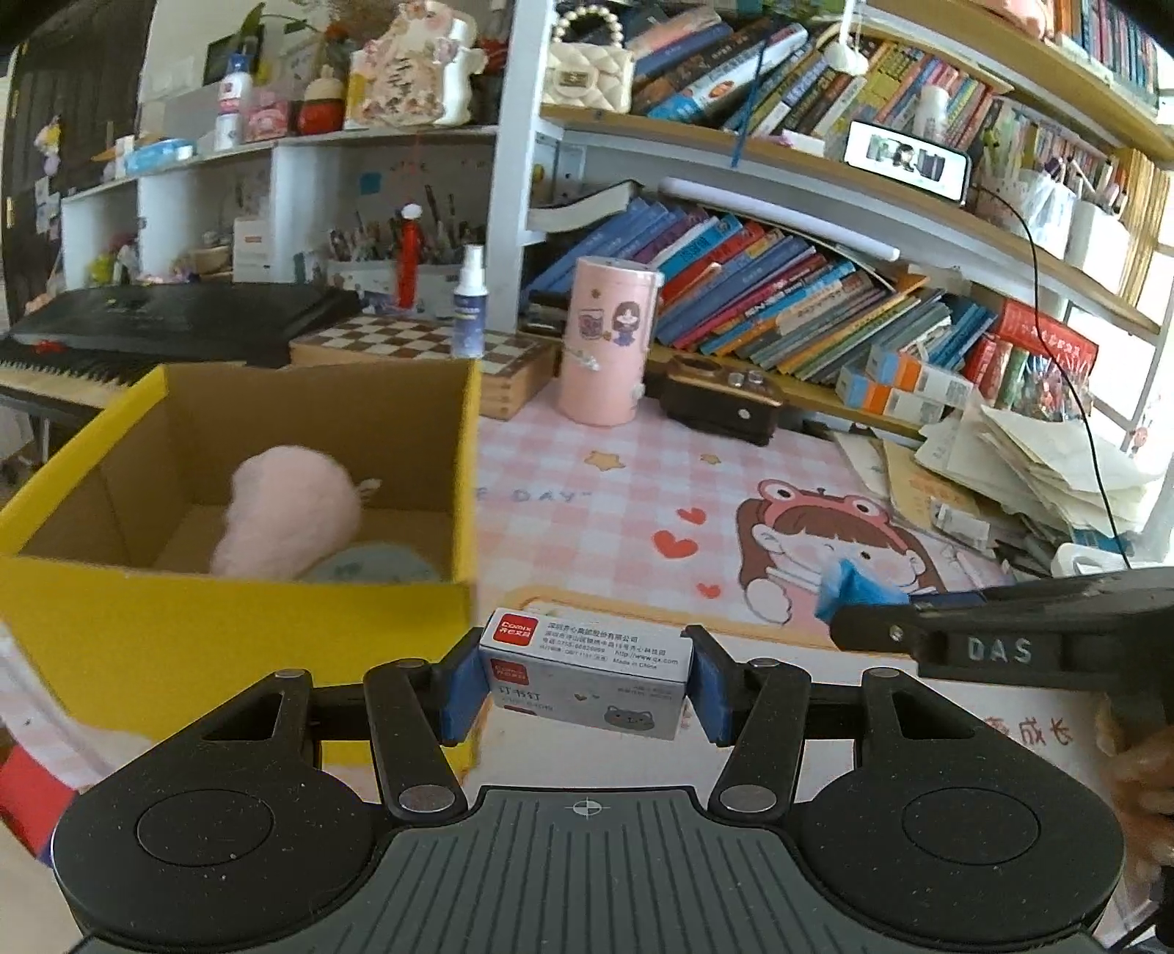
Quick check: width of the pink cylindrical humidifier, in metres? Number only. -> 0.084
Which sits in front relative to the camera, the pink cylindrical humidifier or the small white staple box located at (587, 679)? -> small white staple box
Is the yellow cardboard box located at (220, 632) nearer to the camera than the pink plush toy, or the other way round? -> yellow cardboard box
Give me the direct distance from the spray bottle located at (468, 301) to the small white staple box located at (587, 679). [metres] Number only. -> 0.457
